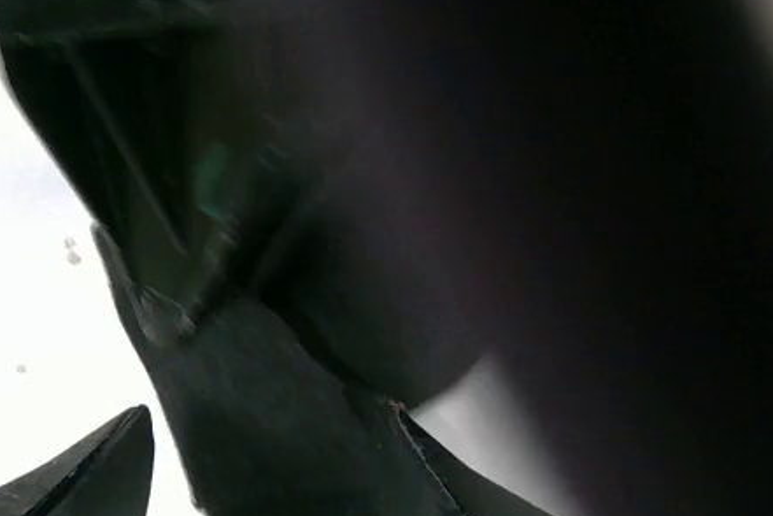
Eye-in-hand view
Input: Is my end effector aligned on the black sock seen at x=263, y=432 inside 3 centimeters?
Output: yes
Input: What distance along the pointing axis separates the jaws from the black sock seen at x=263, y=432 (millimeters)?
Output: 7 millimeters
